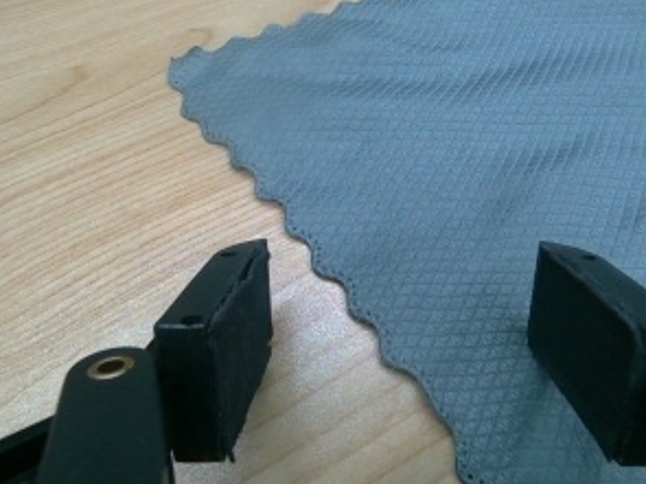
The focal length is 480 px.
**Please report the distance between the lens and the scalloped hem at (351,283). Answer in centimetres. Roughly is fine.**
Somewhere near 11 centimetres.

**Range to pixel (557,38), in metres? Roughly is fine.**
0.16 metres, roughly.

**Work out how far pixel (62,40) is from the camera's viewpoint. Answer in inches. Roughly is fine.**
Maybe 7 inches.

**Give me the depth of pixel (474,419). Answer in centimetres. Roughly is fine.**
Maybe 10 centimetres.

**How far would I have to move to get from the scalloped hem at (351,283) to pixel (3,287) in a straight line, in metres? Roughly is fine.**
It's about 0.08 metres.

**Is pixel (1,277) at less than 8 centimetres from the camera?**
nope

